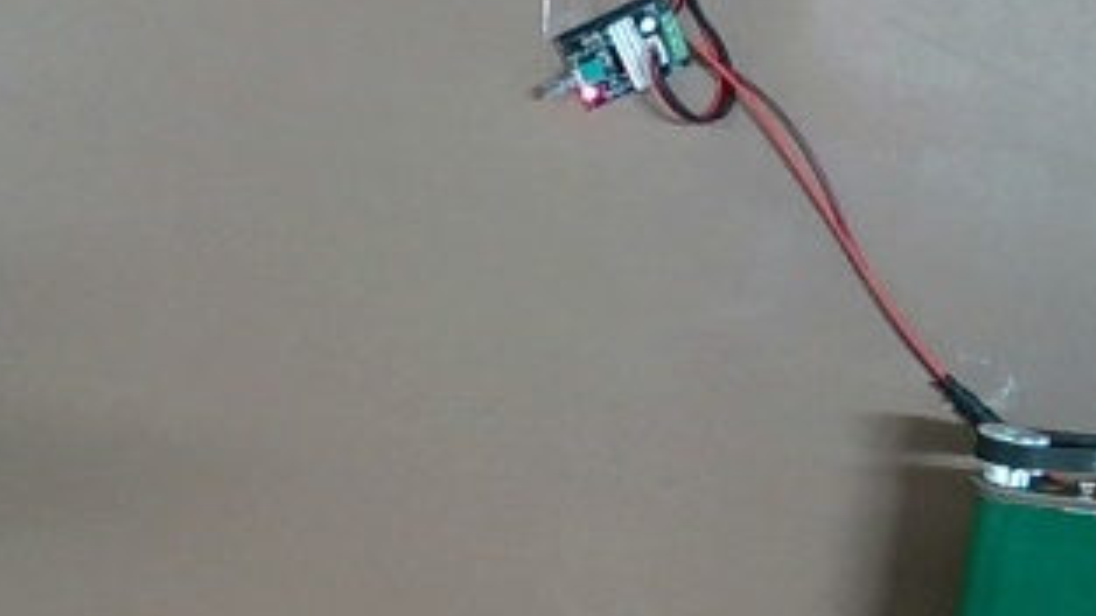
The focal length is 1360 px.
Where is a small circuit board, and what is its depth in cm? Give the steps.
Position in the image: (632, 47)
Endpoints: (563, 79), (680, 25)
Size in the image = √((680 − 563)² + (79 − 25)²) = 129 px
True size ≈ 5.5 cm
Distance = focal length × true size / size in the image = 1360 × 5.5 / 129 = 58.0 cm
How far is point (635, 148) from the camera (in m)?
0.593
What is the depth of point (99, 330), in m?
0.592
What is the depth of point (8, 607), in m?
0.602
